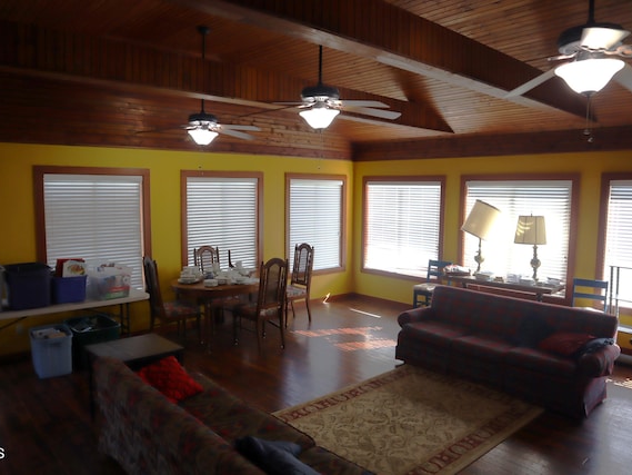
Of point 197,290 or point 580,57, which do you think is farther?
point 197,290

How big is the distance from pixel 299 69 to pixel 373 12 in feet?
6.80

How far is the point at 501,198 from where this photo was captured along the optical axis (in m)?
7.04

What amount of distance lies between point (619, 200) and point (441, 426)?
367 centimetres

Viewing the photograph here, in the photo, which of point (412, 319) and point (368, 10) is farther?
point (412, 319)

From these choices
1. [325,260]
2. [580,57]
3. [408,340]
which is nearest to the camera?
[580,57]

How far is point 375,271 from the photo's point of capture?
8727 millimetres

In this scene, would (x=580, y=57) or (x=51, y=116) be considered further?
(x=51, y=116)

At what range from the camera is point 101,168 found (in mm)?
5929

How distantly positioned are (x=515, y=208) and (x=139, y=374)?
210 inches

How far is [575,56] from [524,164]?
177 inches

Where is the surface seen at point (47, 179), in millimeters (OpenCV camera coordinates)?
(-2995, -643, 5580)

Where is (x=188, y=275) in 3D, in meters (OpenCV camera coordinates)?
(-1.56, 0.46, 6.17)

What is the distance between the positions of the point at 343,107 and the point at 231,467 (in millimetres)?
2956

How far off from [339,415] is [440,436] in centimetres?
83

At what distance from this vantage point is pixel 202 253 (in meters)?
6.91

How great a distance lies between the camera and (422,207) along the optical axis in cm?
803

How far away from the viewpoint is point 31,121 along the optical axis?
5.37 meters

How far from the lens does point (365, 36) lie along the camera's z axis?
10.2 ft

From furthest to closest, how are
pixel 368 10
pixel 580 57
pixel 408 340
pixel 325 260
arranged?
1. pixel 325 260
2. pixel 408 340
3. pixel 368 10
4. pixel 580 57

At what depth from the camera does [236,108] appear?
21.7ft

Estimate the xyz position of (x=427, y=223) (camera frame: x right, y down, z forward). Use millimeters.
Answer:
(1735, -226, 8000)

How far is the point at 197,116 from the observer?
4.85m
